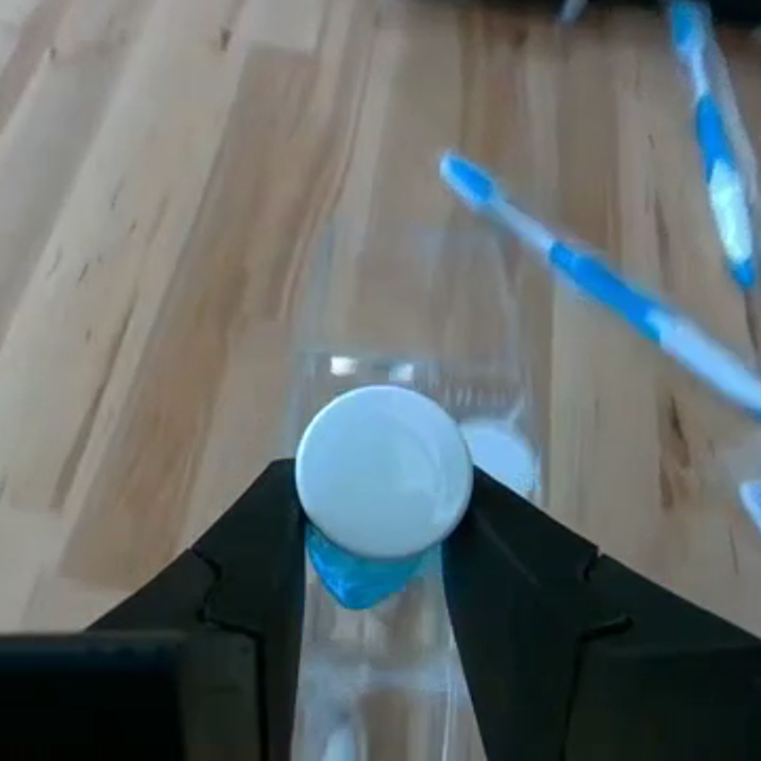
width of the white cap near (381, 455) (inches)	0.9
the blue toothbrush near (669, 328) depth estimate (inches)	11.4
